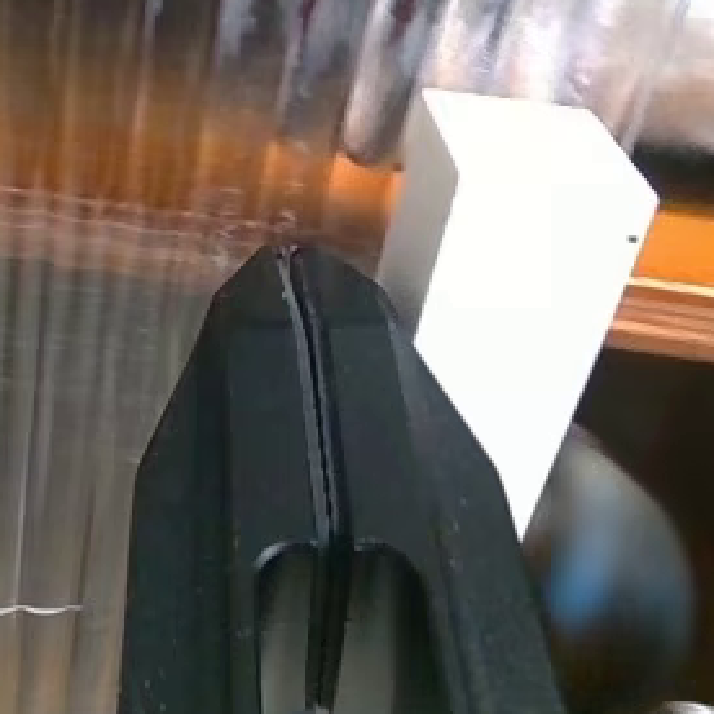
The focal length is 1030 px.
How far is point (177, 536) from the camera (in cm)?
7.1
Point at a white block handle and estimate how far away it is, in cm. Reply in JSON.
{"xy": [518, 265], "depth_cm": 9.7}
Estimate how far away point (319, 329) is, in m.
0.086
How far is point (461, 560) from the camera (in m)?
0.068
